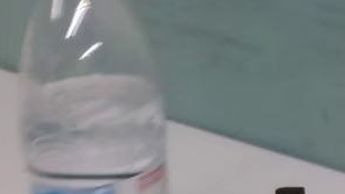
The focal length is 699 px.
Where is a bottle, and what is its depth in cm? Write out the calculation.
Position in the image: (100, 159)
Opposite edges: (24, 150), (165, 137)
Span in pixels = √((165 - 24)² + (150 - 137)²) = 142 px
Real span ≈ 6.2 cm
Distance from the camera = focal length × real span / span in pixels = 699 × 6.2 / 142 = 30.5 cm
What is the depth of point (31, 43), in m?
0.304
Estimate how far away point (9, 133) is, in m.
0.740
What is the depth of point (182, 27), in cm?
70.5
